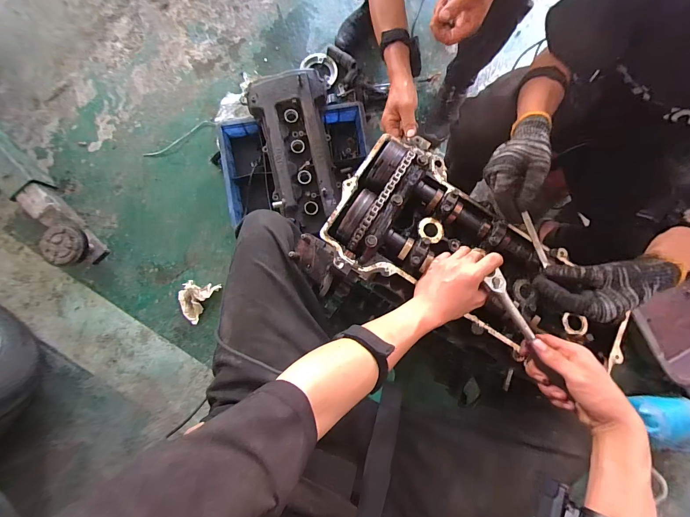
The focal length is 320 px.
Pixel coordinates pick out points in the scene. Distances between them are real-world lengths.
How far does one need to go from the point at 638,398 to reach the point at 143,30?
1938 millimetres

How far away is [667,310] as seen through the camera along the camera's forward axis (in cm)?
100.1

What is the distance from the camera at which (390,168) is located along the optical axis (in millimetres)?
463

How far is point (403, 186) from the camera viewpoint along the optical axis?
1.549ft

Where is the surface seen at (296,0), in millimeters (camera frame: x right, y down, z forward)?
(-165, -876, 1071)

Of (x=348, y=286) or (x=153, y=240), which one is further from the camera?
(x=153, y=240)

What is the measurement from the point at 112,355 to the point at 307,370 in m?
0.966

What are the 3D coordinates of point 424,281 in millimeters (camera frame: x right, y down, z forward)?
(112, 32, 444)

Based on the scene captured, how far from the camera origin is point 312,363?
31.7 centimetres

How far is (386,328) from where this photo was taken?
0.376 meters

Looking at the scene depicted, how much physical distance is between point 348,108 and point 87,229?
2.749 feet

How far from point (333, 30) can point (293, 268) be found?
97.3 centimetres

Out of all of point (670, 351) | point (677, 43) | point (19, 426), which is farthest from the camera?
point (670, 351)

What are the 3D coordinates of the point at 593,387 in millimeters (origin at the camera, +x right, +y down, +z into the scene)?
(271, 141, 345)

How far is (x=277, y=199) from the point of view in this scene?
87.8 cm

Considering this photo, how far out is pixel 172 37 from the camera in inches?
41.93

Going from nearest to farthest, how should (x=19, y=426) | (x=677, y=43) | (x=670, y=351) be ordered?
1. (x=677, y=43)
2. (x=19, y=426)
3. (x=670, y=351)

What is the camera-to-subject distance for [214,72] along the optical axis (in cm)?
104.3

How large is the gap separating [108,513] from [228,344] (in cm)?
28.1

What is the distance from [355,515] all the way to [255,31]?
1304 mm

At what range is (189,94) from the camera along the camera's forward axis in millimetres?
1038

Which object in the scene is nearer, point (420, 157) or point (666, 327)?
point (420, 157)

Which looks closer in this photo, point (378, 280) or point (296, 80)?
point (378, 280)
